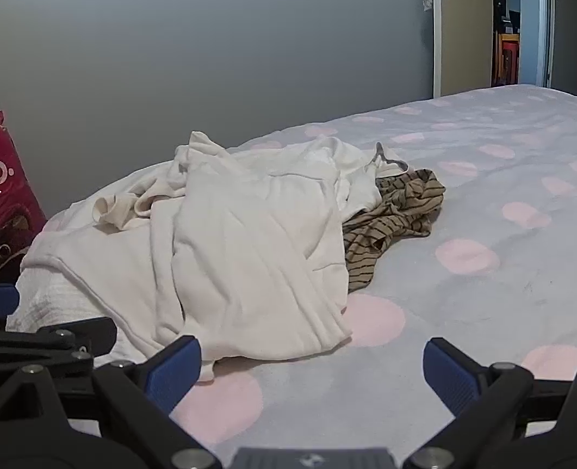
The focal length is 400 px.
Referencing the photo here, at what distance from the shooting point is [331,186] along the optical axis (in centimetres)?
47.6

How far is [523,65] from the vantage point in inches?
122.02

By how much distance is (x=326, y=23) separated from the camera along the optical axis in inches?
66.77

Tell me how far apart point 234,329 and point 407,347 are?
0.486ft

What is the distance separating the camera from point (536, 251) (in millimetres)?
422

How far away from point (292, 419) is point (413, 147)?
0.61 m

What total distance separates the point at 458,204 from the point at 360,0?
1598mm

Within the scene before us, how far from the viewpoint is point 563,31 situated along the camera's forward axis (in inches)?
108.57

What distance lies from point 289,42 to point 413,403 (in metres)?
1.70

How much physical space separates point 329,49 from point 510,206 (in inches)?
58.80

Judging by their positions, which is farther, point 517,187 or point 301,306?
point 517,187

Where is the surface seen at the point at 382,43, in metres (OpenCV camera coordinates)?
(0.458, -0.969, 1.861)

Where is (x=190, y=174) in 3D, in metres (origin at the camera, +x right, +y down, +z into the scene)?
(-0.128, -0.077, 0.515)

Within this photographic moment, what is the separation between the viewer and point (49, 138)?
134.8cm

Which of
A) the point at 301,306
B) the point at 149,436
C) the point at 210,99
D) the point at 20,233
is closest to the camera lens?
the point at 149,436

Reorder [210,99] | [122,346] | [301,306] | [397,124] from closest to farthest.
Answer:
[122,346], [301,306], [397,124], [210,99]

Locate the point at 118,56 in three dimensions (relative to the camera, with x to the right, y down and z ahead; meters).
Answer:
(-0.660, -0.681, 1.361)

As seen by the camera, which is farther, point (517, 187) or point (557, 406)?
point (517, 187)

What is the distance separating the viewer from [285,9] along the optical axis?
5.201 ft

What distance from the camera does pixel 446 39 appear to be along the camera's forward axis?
1.90 meters

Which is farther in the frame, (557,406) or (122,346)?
(122,346)

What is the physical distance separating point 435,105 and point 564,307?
88.0 cm

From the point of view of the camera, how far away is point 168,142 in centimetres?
160.9
